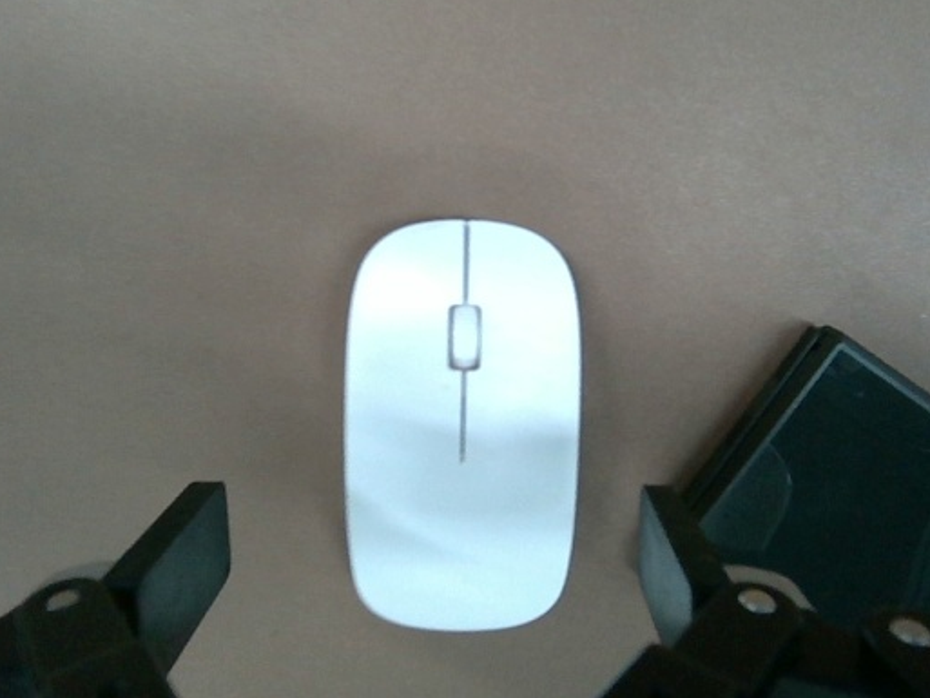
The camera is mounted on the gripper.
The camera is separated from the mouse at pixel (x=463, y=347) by 0.16 meters.
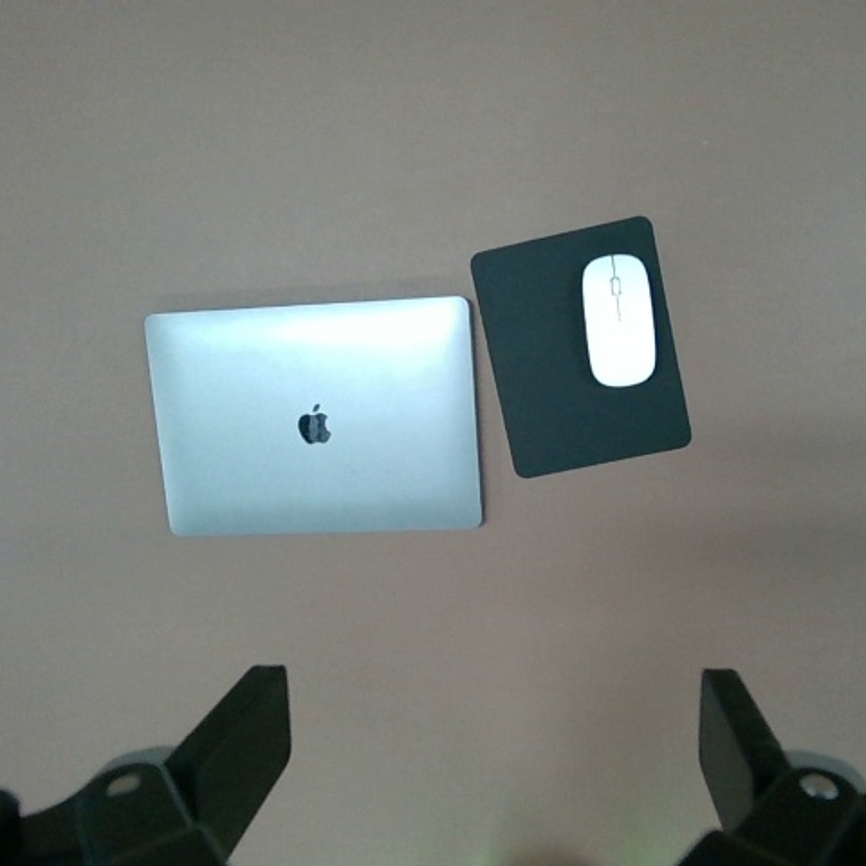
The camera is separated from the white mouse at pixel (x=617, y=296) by 0.60 meters.
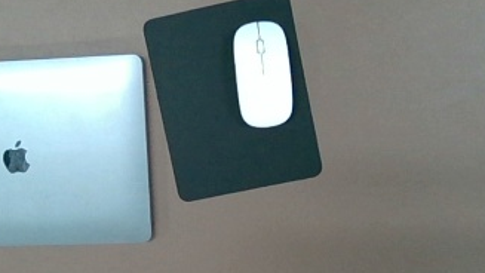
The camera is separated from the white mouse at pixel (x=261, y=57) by 0.61 meters.
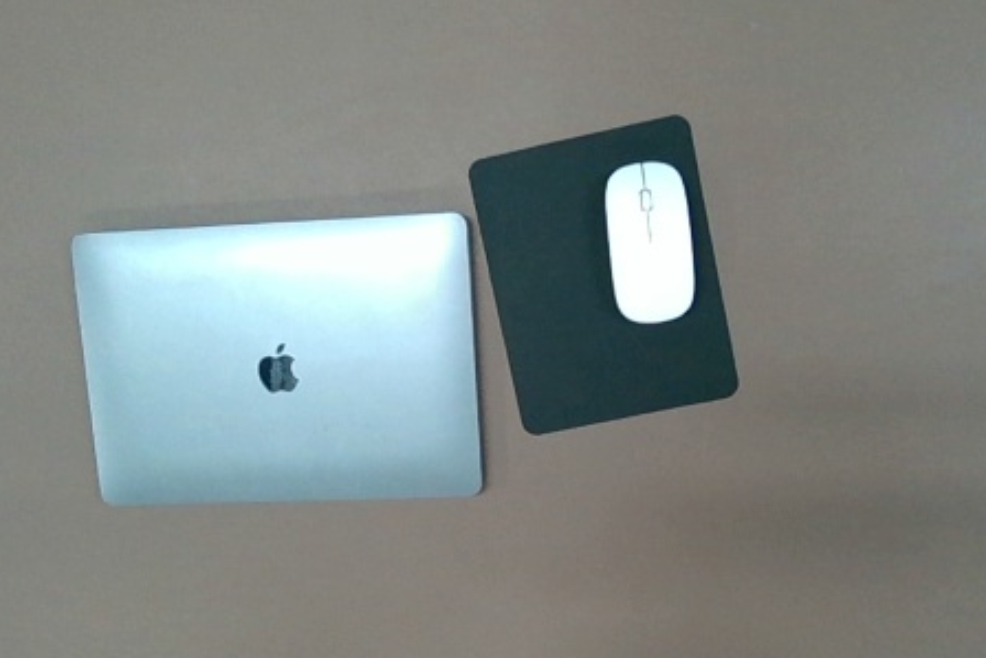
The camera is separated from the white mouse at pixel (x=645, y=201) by 0.60 meters.
